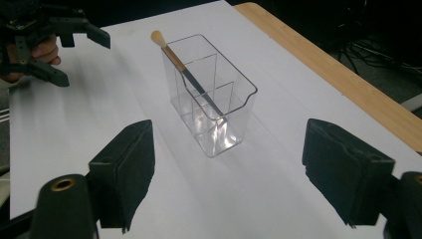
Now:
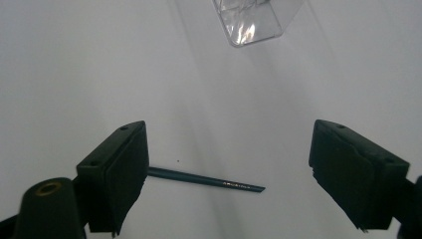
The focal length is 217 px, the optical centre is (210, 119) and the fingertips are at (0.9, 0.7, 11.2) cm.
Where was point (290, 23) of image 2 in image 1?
[245, 131]
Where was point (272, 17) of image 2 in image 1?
[231, 130]
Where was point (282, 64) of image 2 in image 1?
[248, 161]
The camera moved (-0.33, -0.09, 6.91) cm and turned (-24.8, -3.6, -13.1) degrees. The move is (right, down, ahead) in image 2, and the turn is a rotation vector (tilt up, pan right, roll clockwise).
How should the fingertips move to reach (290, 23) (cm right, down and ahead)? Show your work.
Same point in image 1: (245, 131)
Lens distortion: small
Corrected for the turn = (245, 131) rotated by (24.8, 3.6, 13.1) degrees = (269, 44)
Shift in x = 269 - 290 = -21 px
Pixels from centre = 269 - 210 = 59 px
Depth = (focal length * move right - pixels from centre * move ahead) / shift = (217 * (-0.33) - 59 * 6.91) / (-21) = (-71.61 - 407.69) / (-21) = -479.3 / (-21) = 22.8 cm
Right of the camera = (x - centre x) * depth / focal length = (290 - 210) * 22.8 / 217 = 8.4 cm
Down from the camera = (y - centre y) * depth / focal length = (23 - 119) * 22.8 / 217 = -10.1 cm
Offset = (right, down, depth) - fingertips = (8.4, -10.1, 22.8) - (0.9, 0.7, 11.2) = (7.5, -10.8, 11.6) cm
Is that point where the fingertips would close? no
